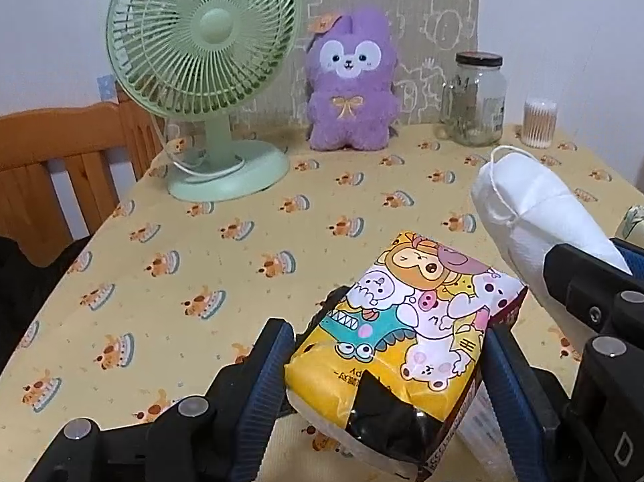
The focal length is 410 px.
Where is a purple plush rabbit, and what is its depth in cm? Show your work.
Pixel: (351, 60)
Opposite edges: (309, 80), (393, 77)
Apparent span = √((393 − 309)² + (80 − 77)²) = 84 px
Actual span ≈ 12.4 cm
Depth = focal length × actual span ÷ apparent span = 410 × 12.4 ÷ 84 = 60.5 cm
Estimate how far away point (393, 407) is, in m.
0.099
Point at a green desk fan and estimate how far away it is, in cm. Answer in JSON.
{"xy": [206, 11], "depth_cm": 33.2}
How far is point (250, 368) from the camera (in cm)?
9.1
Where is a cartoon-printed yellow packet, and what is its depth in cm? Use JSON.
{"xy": [381, 374], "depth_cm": 10.6}
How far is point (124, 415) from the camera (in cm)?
21.2
